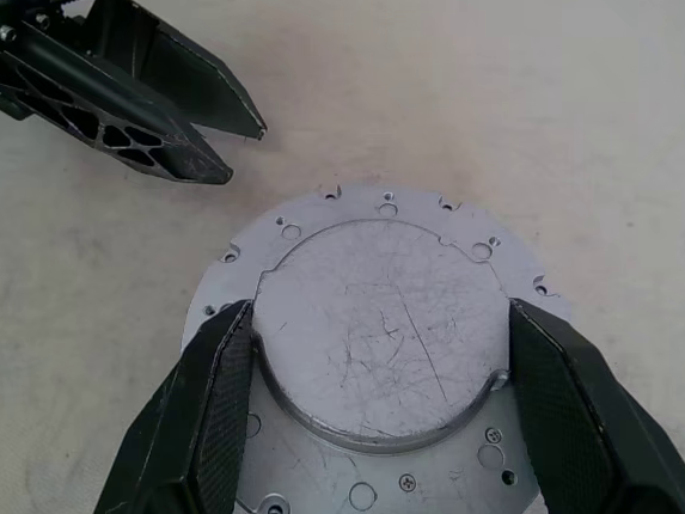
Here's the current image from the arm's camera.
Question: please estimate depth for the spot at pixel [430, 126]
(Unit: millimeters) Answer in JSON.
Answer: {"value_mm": 216}

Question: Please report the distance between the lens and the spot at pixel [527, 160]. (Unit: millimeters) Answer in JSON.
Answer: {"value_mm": 205}

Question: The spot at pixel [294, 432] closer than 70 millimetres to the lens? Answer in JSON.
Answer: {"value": false}

